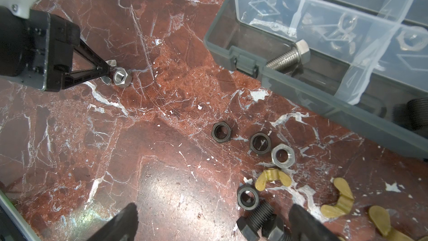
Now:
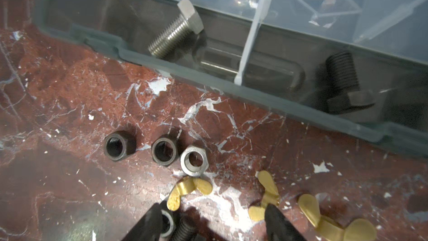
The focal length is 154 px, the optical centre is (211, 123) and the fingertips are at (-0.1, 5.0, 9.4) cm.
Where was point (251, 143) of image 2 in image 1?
[330, 153]
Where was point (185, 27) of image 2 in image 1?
[296, 58]
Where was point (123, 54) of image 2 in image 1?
[262, 70]
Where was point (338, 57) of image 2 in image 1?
[421, 101]
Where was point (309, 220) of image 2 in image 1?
[379, 229]
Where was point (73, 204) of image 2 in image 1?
[170, 169]
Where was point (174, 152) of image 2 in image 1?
[269, 146]
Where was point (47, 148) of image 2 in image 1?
[160, 123]
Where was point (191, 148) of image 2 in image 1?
[281, 146]
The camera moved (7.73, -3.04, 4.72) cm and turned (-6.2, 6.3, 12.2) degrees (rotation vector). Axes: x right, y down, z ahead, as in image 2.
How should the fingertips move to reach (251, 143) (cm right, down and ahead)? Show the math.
Match in image 1: (330, 153)
Lens distortion: small
With the camera's turn undone = (330, 153) rotated by (6.2, -6.3, -12.2) degrees = (306, 113)
Parallax in x = 306 − 251 = 55 px
Pixels from centre = 306 − 211 = 95 px
Depth = (focal length × move right − pixels from centre × move ahead) / parallax = (154 × 7.73 − 95 × 4.72) / 55 = (1190.42 − 448.4) / 55 = 742.02 / 55 = 13.5 cm
Right of the camera ≈ 3.5 cm
Down from the camera ≈ 1.6 cm
Offset = (right, down, depth) − fingertips = (3.5, 1.6, 13.5) − (-0.1, 5.0, 9.4) = (3.6, -3.4, 4.1) cm
Between the fingers? no
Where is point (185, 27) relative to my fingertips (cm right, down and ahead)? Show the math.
Match in image 1: (296, 58)
Lens distortion: small
With the camera's turn undone = (296, 58) rotated by (6.2, -6.3, -12.2) degrees = (262, 26)
Parallax in x = 262 − 185 = 77 px
Pixels from centre = 262 − 211 = 51 px
Depth = (focal length × move right − pixels from centre × move ahead) / parallax = (154 × 7.73 − 51 × 4.72) / 77 = (1190.42 − 240.72) / 77 = 949.7 / 77 = 12.3 cm
Right of the camera ≈ -2.1 cm
Down from the camera ≈ -7.2 cm
Offset = (right, down, depth) − fingertips = (-2.1, -7.2, 12.3) − (-0.1, 5.0, 9.4) = (-2.0, -12.2, 2.9) cm
Between the fingers? no
